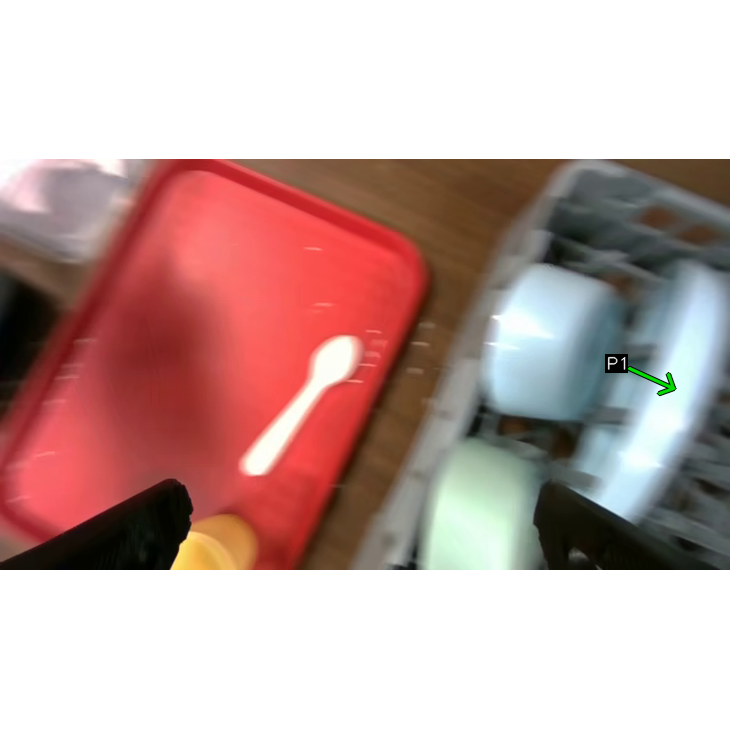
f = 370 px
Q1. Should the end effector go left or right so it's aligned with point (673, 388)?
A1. Right

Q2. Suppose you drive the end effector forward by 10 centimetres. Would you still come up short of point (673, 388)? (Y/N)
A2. N

